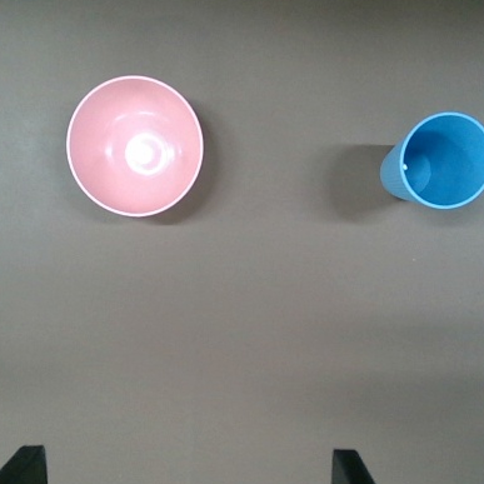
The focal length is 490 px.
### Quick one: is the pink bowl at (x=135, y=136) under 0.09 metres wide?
No

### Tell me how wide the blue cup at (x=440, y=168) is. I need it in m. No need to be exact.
0.09

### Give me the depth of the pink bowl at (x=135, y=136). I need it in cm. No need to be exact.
52

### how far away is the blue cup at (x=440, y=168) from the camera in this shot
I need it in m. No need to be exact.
0.51

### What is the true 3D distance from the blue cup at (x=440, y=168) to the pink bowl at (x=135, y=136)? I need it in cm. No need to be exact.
33

